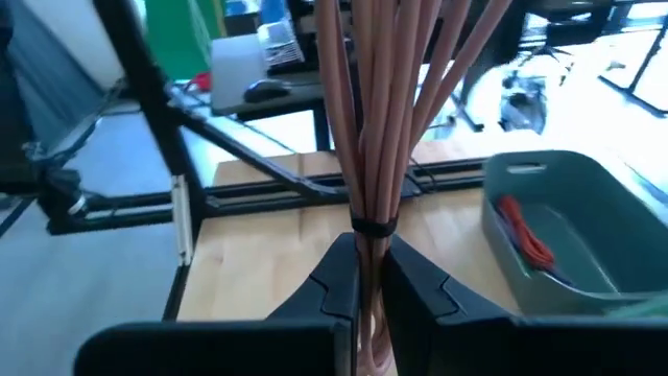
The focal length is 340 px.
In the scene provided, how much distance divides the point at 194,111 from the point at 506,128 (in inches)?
81.49

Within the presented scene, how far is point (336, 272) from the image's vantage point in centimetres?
7.7

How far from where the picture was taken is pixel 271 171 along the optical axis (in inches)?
23.85

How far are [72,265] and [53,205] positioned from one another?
136.2 centimetres

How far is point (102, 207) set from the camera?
673 mm

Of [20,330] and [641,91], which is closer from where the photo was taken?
[20,330]

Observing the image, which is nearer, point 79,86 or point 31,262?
point 31,262

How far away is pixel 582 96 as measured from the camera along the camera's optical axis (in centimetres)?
279.4

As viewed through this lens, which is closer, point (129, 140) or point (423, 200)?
point (423, 200)

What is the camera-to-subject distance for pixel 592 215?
0.553 metres

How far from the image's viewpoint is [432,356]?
61mm

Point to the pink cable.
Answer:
(381, 115)

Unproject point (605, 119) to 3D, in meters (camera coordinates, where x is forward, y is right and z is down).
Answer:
(2.497, 1.973, -0.518)

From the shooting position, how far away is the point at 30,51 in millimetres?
2354

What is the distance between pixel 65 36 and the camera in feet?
8.976

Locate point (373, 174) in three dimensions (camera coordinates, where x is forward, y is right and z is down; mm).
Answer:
(91, 9, -4)

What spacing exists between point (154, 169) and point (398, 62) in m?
2.551

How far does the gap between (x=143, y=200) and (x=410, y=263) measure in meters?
0.732
